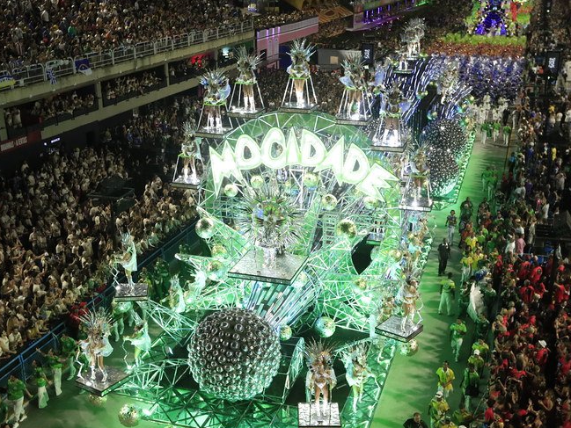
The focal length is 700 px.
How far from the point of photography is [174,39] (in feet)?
99.8

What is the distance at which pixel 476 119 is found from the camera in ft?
111

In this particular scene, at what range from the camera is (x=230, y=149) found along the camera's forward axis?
45.4 ft

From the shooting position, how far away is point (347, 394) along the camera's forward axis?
12695 millimetres

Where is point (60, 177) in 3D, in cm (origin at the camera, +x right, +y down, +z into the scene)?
(-717, -117, 2220)

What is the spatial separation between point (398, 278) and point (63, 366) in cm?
676

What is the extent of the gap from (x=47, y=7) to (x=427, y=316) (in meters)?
18.9

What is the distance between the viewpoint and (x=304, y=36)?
159 ft

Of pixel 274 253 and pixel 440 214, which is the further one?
pixel 440 214

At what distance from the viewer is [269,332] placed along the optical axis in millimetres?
11802

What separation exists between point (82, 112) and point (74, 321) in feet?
43.4

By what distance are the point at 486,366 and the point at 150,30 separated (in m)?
22.4

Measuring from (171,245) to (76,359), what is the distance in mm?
5626

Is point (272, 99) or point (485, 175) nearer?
point (485, 175)

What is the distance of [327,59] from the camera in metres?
40.1

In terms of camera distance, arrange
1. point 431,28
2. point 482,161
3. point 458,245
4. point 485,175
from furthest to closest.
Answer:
point 431,28 > point 482,161 > point 485,175 > point 458,245

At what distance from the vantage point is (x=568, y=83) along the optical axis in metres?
42.8

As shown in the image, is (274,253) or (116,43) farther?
(116,43)

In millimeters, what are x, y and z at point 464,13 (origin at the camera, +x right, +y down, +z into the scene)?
(18108, -20220, 70503)

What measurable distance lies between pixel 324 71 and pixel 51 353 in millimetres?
28340

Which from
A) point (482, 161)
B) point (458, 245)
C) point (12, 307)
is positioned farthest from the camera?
point (482, 161)

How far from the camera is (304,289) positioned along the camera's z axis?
13717 mm

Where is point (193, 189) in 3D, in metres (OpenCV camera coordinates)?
(-2.11, -0.57, 16.05)
